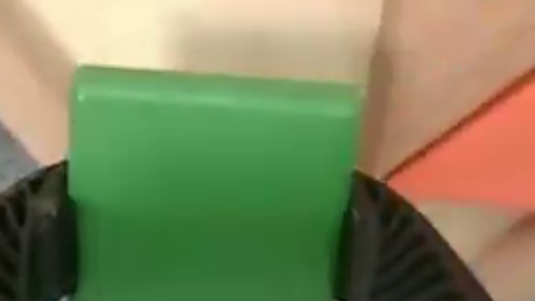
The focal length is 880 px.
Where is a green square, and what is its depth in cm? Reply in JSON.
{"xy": [208, 181], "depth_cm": 11.3}
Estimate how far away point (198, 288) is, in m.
0.118
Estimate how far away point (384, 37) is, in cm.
13.3
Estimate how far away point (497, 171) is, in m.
0.136
